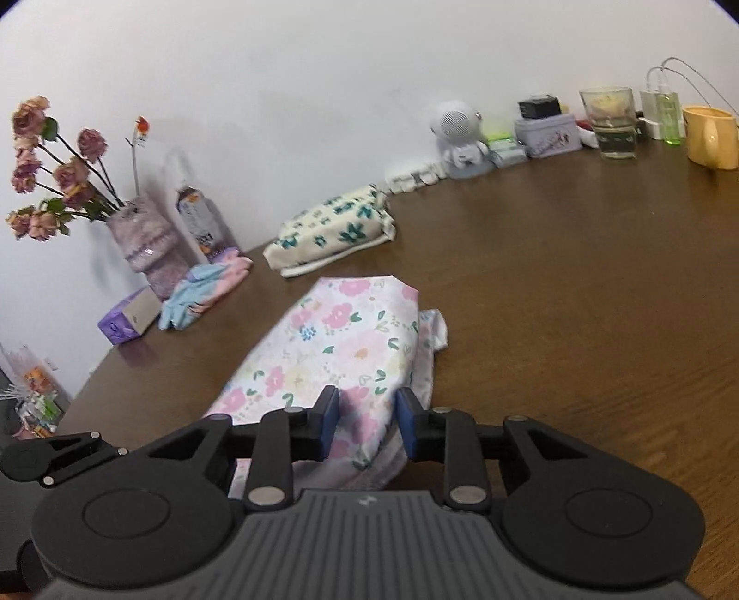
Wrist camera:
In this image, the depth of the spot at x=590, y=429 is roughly 14.4 centimetres.
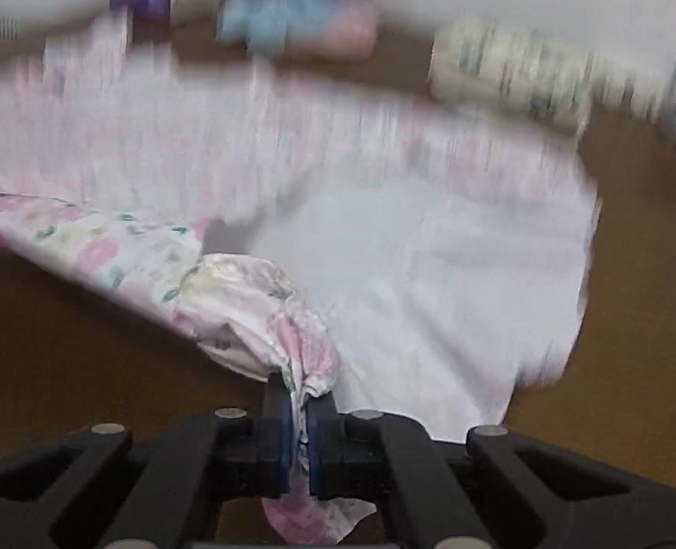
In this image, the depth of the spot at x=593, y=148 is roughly 51.4 centimetres.
